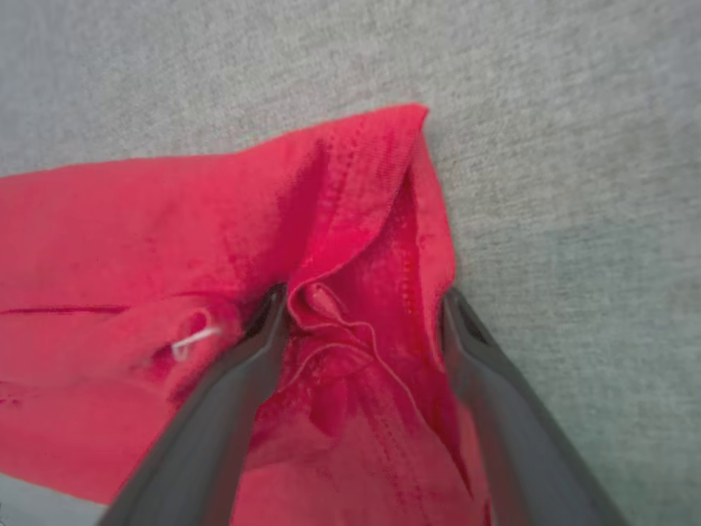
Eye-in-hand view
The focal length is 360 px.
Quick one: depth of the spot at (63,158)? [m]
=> 0.142 m
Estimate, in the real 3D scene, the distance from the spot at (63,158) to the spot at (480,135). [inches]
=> 6.3 in
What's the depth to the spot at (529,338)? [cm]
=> 8.8 cm
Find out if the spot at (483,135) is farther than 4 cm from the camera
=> yes
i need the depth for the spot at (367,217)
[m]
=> 0.090 m
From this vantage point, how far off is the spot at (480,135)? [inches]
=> 3.2 in
